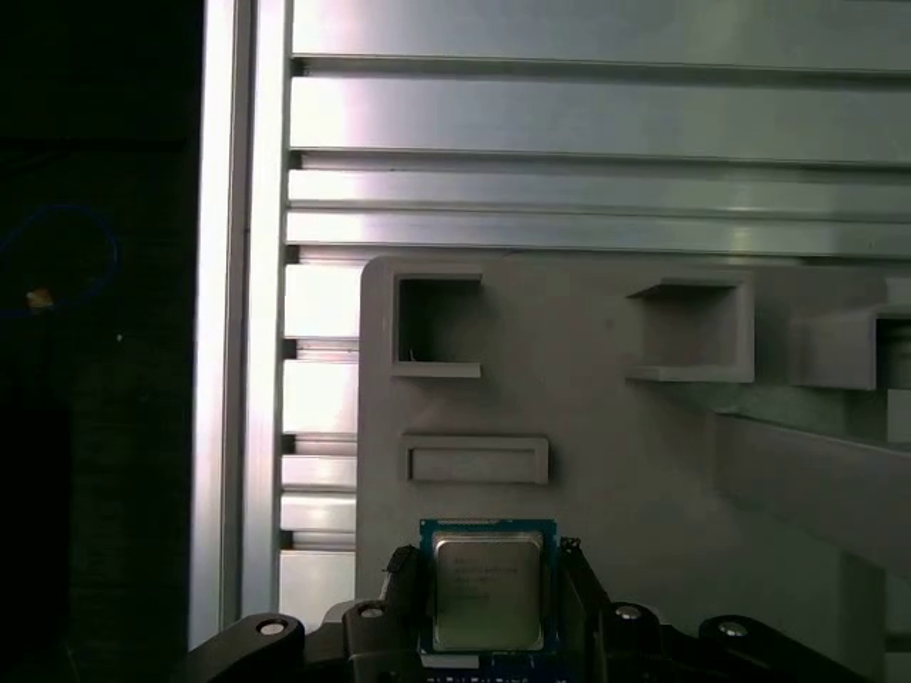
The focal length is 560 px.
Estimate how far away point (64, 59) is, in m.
1.087
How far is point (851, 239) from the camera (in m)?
0.238
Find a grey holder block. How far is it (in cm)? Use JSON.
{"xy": [693, 319], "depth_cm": 22.4}
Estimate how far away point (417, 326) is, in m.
0.225
